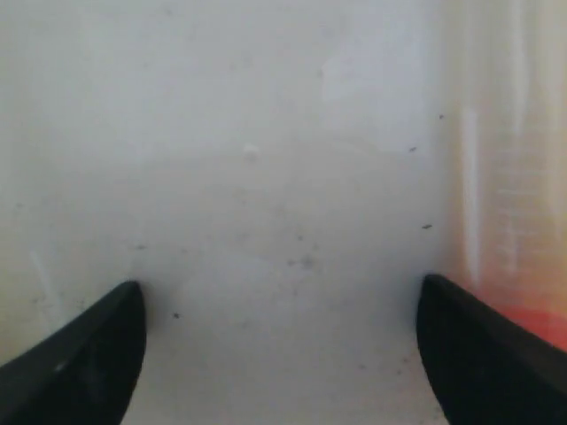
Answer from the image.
So is the blurred orange-red tube at (x=517, y=292) left of the fingers, or right of them?
Answer:
right
For the blurred orange-red tube at (x=517, y=292), give the up-or-down offset from the gripper's boresight in the wrist image. Report lengths in centimetres.
Answer:
0.7 up
